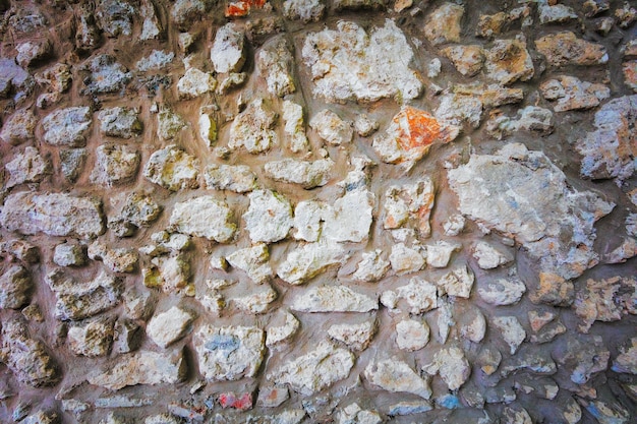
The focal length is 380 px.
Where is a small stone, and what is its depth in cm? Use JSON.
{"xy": [141, 370], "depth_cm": 111.6}
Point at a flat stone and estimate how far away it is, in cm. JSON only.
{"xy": [531, 206], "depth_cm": 105.1}
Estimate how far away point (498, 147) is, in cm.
109.4
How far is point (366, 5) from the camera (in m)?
1.139
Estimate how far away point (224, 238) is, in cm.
111.9
